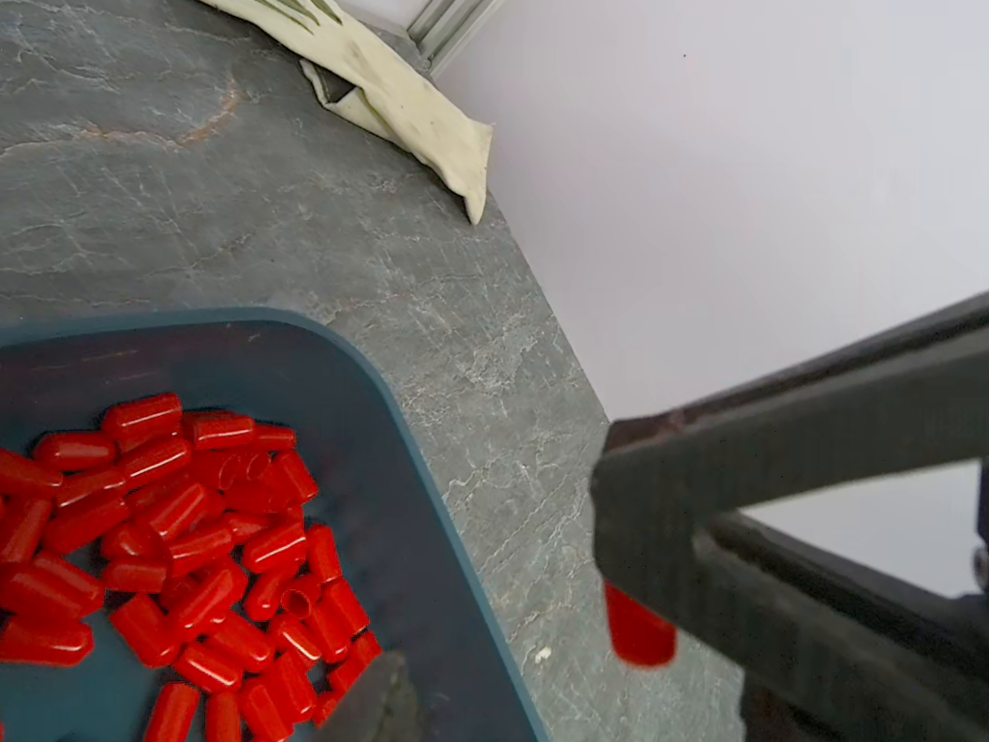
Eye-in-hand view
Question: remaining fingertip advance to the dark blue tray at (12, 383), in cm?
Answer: Roughly 9.9 cm.

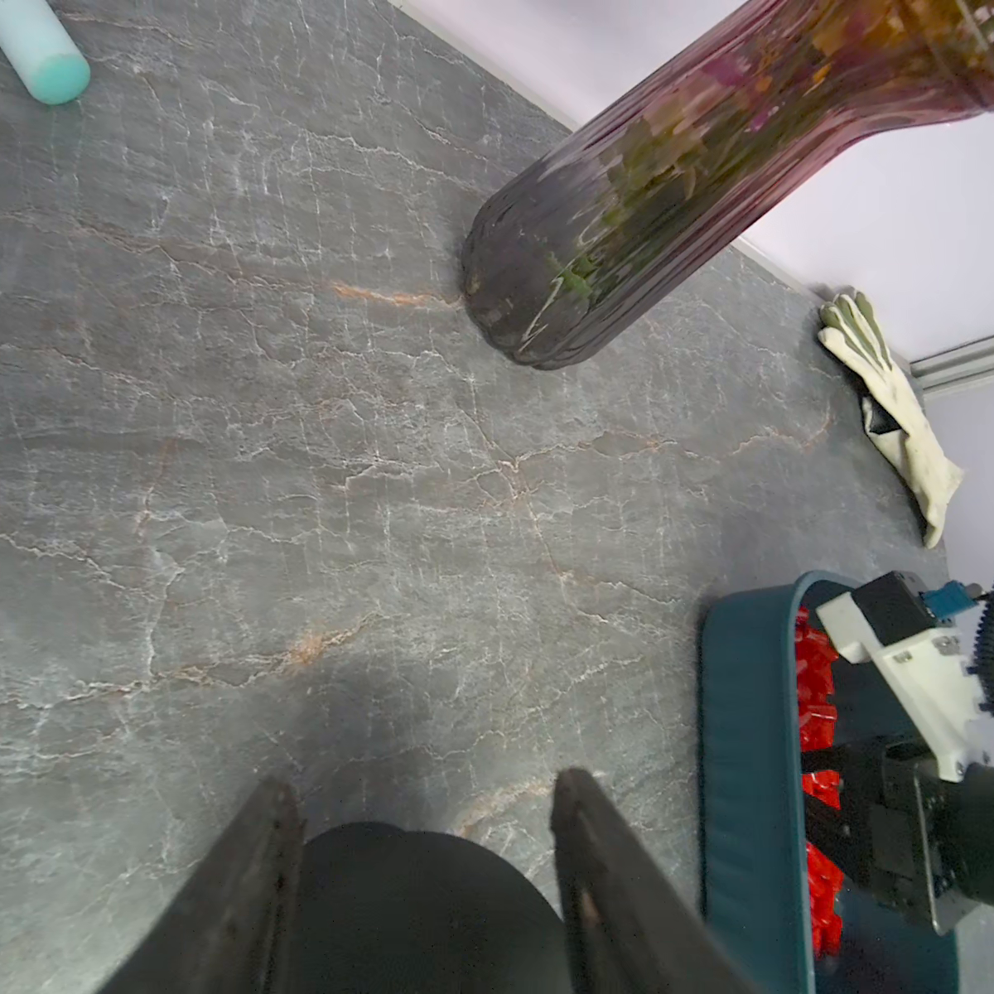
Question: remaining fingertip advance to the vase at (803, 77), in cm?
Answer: Roughly 16.5 cm.

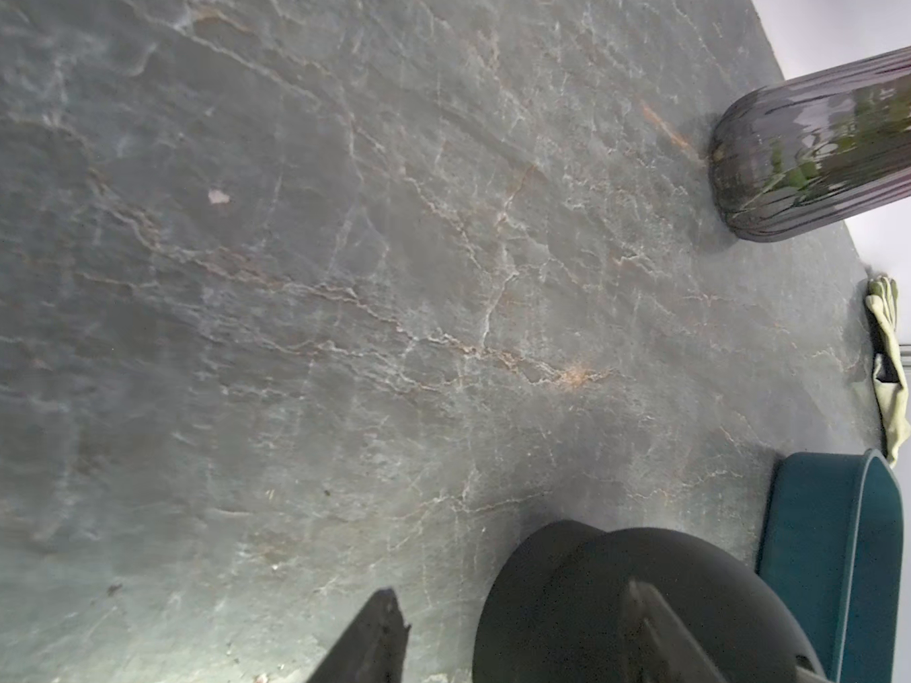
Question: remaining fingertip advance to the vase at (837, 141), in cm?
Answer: Roughly 24.8 cm.

